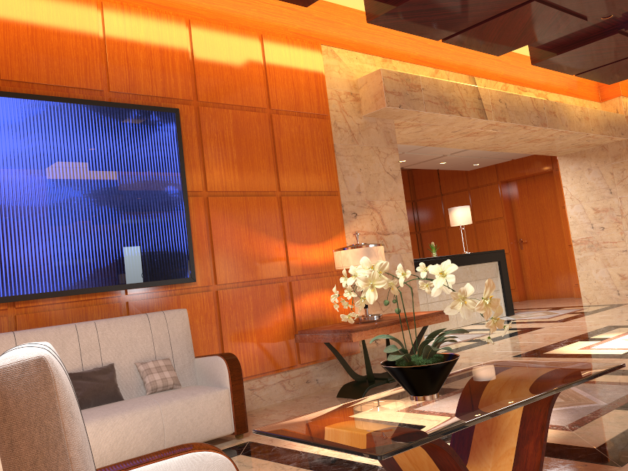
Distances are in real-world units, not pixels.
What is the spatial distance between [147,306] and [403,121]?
3885mm

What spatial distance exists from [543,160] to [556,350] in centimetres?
757

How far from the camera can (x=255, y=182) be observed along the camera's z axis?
5.74 metres

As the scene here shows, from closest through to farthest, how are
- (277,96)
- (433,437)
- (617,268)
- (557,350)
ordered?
(433,437) → (277,96) → (557,350) → (617,268)

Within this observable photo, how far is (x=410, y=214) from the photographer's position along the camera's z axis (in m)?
15.8

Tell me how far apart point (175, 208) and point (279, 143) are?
135cm

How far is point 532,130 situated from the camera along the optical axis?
29.0 ft

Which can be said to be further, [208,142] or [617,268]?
[617,268]

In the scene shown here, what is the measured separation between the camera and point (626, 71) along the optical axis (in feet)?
27.6

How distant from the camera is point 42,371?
4.07 feet

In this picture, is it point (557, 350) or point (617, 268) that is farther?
point (617, 268)

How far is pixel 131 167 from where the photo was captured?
16.1 feet

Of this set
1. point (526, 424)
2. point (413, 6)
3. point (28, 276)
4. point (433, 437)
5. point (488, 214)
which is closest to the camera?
point (433, 437)

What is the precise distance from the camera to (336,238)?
6.31 meters

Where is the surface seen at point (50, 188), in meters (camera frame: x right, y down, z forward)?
(-1.87, -0.34, 4.47)

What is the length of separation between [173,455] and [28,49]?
12.3 ft

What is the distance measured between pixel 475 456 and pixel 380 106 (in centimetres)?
449

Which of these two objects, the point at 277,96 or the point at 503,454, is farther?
the point at 277,96

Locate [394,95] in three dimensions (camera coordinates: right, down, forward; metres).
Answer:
(0.87, -1.51, 6.72)

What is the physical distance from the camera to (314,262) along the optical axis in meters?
6.08

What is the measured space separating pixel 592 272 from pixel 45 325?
9695 mm

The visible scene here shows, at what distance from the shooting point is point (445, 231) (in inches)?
601

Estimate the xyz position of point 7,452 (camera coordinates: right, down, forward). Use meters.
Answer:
(-0.57, 0.41, 1.20)
